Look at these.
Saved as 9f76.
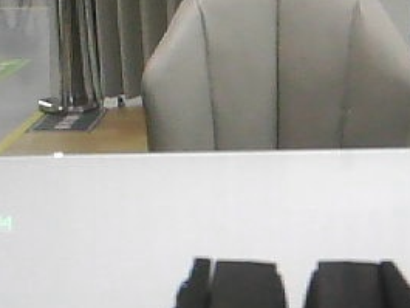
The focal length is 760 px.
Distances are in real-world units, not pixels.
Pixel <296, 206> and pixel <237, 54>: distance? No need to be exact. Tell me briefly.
Somewhere around 65 centimetres.

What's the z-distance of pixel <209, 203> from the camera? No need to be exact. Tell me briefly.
Maybe 75 centimetres.

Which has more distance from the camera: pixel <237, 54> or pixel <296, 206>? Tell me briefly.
Looks like pixel <237, 54>.

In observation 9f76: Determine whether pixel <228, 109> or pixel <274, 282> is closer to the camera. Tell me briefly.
Pixel <274, 282> is closer.

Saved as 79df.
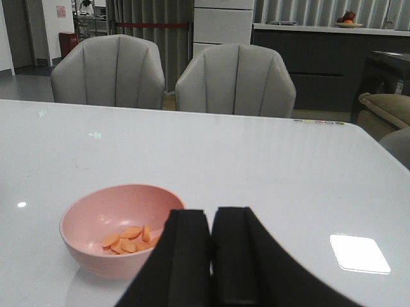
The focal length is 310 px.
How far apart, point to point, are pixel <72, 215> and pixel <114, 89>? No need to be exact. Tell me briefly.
~113 centimetres

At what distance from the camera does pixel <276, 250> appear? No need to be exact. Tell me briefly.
Maybe 9 centimetres.

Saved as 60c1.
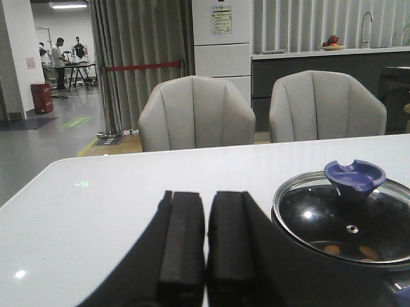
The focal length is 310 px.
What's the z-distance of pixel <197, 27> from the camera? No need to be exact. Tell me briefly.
Around 307 centimetres.

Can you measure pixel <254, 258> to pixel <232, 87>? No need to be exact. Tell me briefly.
It's about 130 centimetres.

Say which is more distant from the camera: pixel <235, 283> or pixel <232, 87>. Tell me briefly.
My answer is pixel <232, 87>.

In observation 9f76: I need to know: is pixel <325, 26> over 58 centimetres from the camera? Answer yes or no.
yes

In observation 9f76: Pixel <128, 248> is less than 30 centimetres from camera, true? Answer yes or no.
no

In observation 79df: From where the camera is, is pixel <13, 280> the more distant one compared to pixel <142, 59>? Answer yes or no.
no

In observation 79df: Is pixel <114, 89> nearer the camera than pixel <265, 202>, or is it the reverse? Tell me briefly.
Pixel <265, 202> is nearer the lens.

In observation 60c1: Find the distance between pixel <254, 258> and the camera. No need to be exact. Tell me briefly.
Estimated at 8 centimetres.

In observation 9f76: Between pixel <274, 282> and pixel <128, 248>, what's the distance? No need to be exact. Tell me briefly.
It comes to 56 centimetres.

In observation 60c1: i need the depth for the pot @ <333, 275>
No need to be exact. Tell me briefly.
Estimated at 8 centimetres.

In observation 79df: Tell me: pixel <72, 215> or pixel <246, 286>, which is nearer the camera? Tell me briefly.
Pixel <246, 286>, it seems.

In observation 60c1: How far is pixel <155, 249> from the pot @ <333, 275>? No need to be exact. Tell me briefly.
Just about 5 centimetres.

